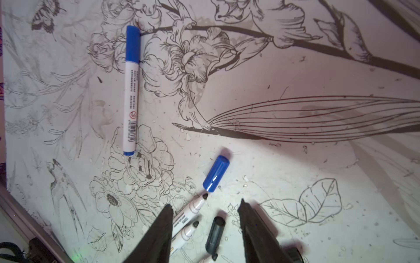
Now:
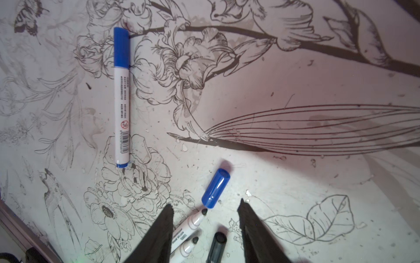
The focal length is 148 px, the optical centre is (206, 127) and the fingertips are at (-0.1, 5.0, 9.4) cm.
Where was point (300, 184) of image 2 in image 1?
[293, 169]
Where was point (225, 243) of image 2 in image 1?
[224, 227]
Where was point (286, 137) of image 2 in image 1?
[281, 126]
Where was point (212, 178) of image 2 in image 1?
[212, 165]
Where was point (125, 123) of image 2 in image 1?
[133, 113]
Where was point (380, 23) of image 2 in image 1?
[362, 25]
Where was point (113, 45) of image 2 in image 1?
[125, 42]
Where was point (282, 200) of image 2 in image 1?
[277, 184]
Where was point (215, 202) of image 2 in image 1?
[215, 187]
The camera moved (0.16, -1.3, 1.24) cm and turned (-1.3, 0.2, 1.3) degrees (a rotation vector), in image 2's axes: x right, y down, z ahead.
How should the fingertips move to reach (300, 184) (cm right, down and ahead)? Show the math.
Same point in image 1: (293, 169)
Lens distortion: small
With the camera's turn undone = (293, 169) rotated by (1.3, -0.2, -1.3) degrees = (293, 163)
Parallax in y = 163 − 184 = -21 px
Pixels from centre = 163 − 127 = 36 px
Depth = (focal length × move down − pixels from centre × move ahead) / parallax = (148 × (-1.3) − 36 × 1.24) / (-21) = (-192.4 − 44.64) / (-21) = -237.04 / (-21) = 11.3 cm
Right of the camera ≈ 7.2 cm
Down from the camera ≈ 4.1 cm
Offset = (right, down, depth) − fingertips = (7.2, 4.1, 11.3) − (-0.1, 5.0, 9.4) = (7.3, -0.9, 1.9) cm
Between the fingers? no
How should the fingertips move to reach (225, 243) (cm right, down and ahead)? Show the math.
Same point in image 1: (224, 227)
Lens distortion: small
With the camera's turn undone = (224, 227) rotated by (1.3, -0.2, -1.3) degrees = (225, 222)
Parallax in y = 222 − 243 = -21 px
Pixels from centre = 222 − 127 = 95 px
Depth = (focal length × move down − pixels from centre × move ahead) / parallax = (148 × (-1.3) − 95 × 1.24) / (-21) = (-192.4 − 117.8) / (-21) = -310.2 / (-21) = 14.8 cm
Right of the camera ≈ 2.0 cm
Down from the camera ≈ 10.8 cm
Offset = (right, down, depth) − fingertips = (2.0, 10.8, 14.8) − (-0.1, 5.0, 9.4) = (2.1, 5.8, 5.4) cm
Between the fingers? no
